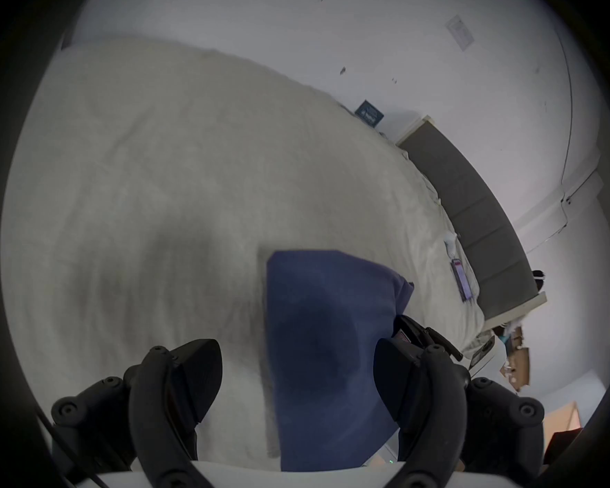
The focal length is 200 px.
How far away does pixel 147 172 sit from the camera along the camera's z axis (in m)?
0.12

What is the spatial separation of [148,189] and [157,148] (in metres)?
0.05

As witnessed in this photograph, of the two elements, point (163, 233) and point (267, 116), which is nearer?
point (163, 233)

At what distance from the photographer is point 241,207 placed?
16.4 centimetres

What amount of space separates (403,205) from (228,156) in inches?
17.42

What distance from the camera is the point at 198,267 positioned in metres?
0.12

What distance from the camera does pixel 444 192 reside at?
0.78 meters

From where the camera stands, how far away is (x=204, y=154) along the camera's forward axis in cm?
15.8

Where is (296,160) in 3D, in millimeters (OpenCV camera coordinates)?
(-10, -110, 246)

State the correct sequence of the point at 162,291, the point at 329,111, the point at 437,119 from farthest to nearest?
the point at 437,119, the point at 329,111, the point at 162,291

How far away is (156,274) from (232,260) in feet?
0.19

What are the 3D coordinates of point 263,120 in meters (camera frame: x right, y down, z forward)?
(-0.057, -0.176, 0.238)

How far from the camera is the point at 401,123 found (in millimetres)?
1053

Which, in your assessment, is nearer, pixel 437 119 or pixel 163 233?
pixel 163 233

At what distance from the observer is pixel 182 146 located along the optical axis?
145 millimetres

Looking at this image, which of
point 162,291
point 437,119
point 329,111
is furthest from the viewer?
point 437,119

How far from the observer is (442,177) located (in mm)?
797

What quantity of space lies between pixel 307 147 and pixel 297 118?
0.270 feet

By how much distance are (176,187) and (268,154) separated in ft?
0.39

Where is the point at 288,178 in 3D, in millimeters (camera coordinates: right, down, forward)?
(-19, -76, 220)

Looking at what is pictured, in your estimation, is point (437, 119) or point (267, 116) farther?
point (437, 119)

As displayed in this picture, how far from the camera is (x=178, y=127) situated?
0.494 feet

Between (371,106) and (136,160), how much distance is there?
1279 millimetres
